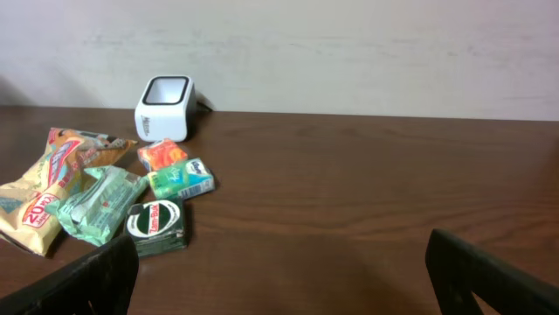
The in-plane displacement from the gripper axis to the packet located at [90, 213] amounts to 20.1 cm left and 11.0 cm down.
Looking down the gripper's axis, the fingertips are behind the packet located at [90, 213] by 17.5 cm.
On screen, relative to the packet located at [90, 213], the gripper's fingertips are lower.
